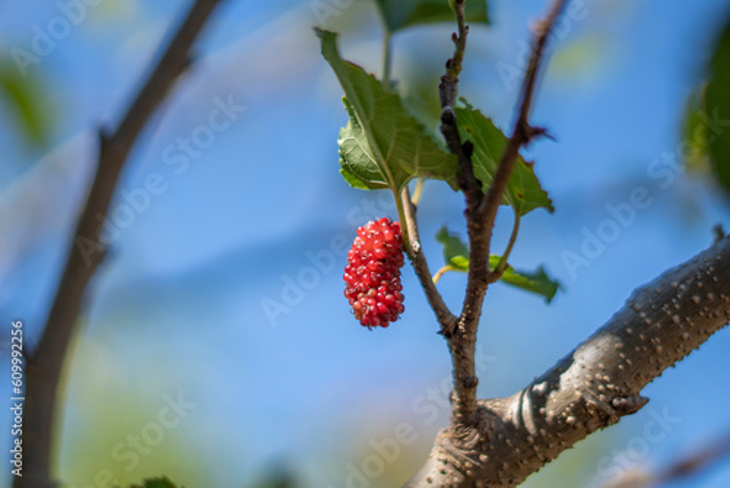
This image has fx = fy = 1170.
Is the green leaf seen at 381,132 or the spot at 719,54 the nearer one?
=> I'd say the spot at 719,54.
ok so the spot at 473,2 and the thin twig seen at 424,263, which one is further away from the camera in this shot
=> The spot at 473,2, it's more distant.
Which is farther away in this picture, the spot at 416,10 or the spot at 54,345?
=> The spot at 416,10 is the more distant one.
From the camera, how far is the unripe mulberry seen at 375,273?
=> Somewhere near 0.259 metres.
